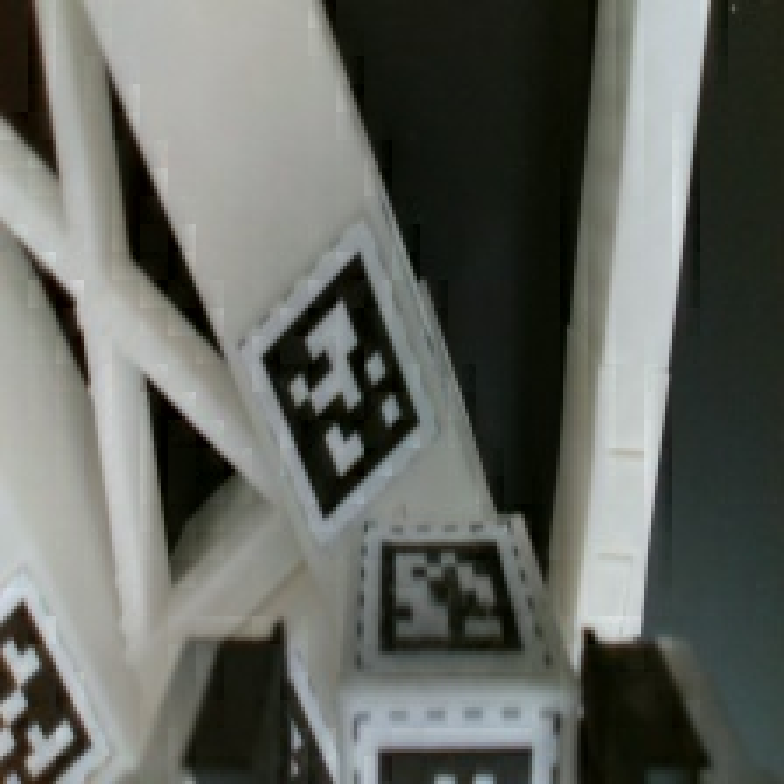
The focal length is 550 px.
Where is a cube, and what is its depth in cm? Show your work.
Position in the image: (456, 666)
Edges: (344, 651), (561, 651)
Size in the image = 561 − 344 = 217 px
Actual size ≈ 2.8 cm
Depth = focal length × actual size / size in the image = 550 × 2.8 / 217 = 7.1 cm
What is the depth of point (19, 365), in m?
0.109
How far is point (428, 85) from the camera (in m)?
0.182
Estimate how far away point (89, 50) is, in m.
0.099
